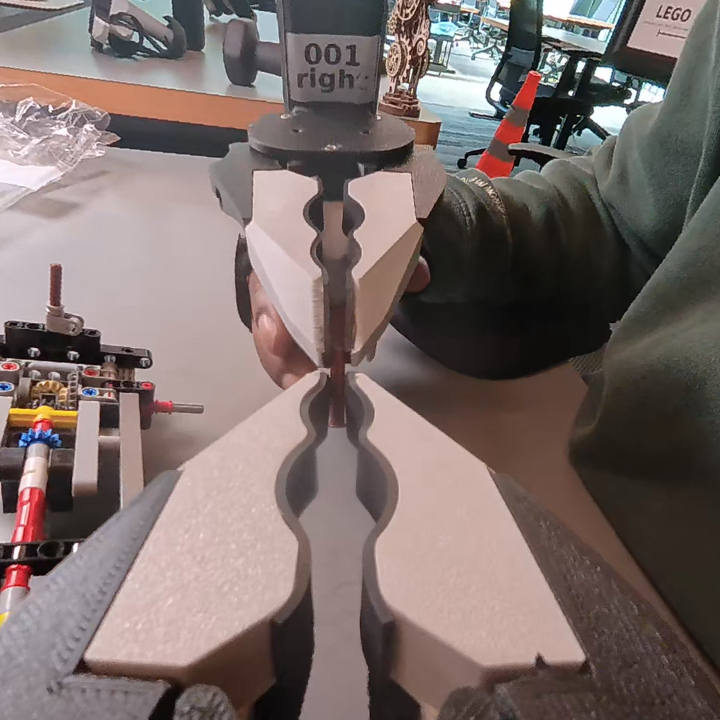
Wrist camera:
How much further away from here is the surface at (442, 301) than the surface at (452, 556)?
30.8 cm

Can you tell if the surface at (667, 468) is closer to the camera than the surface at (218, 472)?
No

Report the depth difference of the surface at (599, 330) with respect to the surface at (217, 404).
12.6 cm

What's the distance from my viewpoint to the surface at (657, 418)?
26.1 cm

